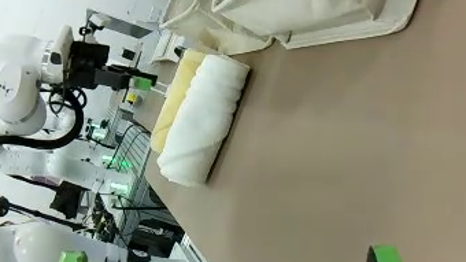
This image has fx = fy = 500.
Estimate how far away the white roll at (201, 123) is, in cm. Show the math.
Physical span: about 20.7 cm
Endpoints: (175, 181), (231, 59)
Apparent span = sqrt((231 - 175)^2 + (181 - 59)^2) = 134 px
Depth = focal length * physical span / apparent span = 500 * 20.7 / 134 = 77.2 cm
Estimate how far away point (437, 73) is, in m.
0.38
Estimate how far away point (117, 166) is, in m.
2.62
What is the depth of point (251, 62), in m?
0.79
